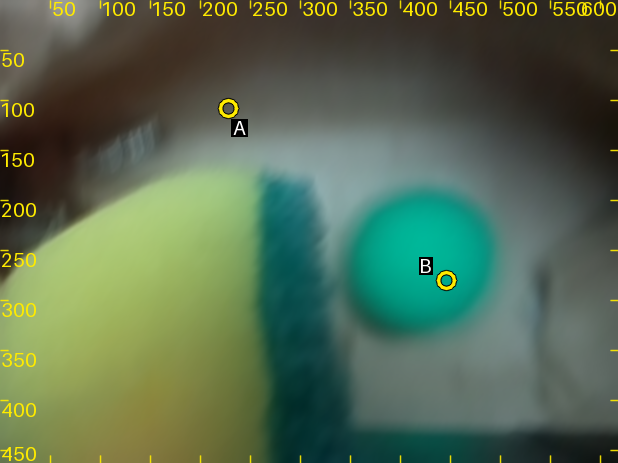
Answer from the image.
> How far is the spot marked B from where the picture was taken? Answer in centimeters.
18.3 centimetres
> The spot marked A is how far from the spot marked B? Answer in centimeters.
8.8 centimetres
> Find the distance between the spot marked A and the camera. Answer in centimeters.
18.7 centimetres
